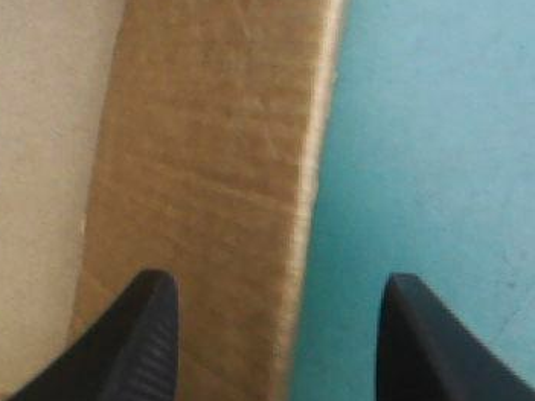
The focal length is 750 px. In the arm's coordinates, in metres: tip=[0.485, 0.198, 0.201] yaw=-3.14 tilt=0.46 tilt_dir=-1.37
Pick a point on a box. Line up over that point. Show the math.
Box: at (61, 44)
Where the gripper would land: (305, 264)
Error right in the image ~ -0.078 m
Error up in the image ~ 0.067 m
Image right, in the arm's axes = (cos(yaw), sin(yaw)) = (cos(-3.14), sin(-3.14)) = (-1.000, -0.002)
Image up, in the arm's axes = (-sin(yaw), cos(yaw)) = (0.002, -1.000)
Move = error right * image right + error up * image up = -0.078 * (-1.000, -0.002) + 0.067 * (0.002, -1.000) = (0.078, -0.067) m
Goal = tip + move = (0.485, 0.198) + (0.078, -0.067) = (0.563, 0.131) m
Distance to move = sqrt(0.078**2 + (-0.067)**2) = 0.103 m
Lined up before moving (within 0.02 m)? 0.103 >= 0.02, so no
